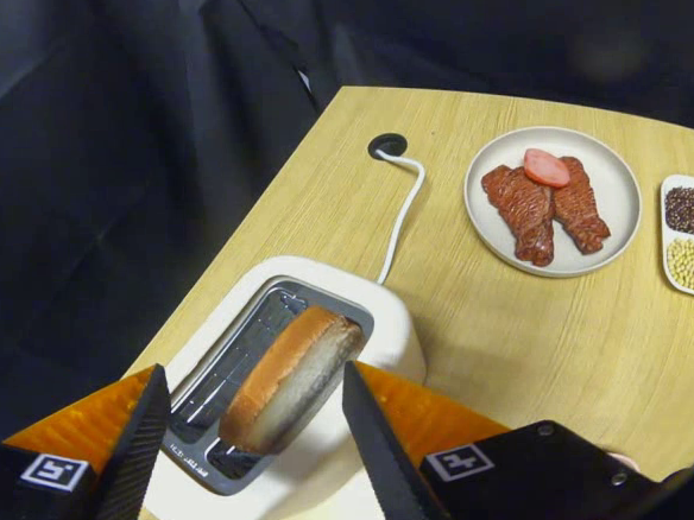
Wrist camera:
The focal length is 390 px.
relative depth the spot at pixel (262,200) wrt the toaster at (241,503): 16.0 inches
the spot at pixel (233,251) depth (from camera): 21.5 inches
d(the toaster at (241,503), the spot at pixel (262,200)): 19.3 inches
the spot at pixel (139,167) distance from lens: 27.8 inches
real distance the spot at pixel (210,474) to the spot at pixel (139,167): 28.7 inches
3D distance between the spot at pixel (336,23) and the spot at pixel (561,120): 22.2 inches
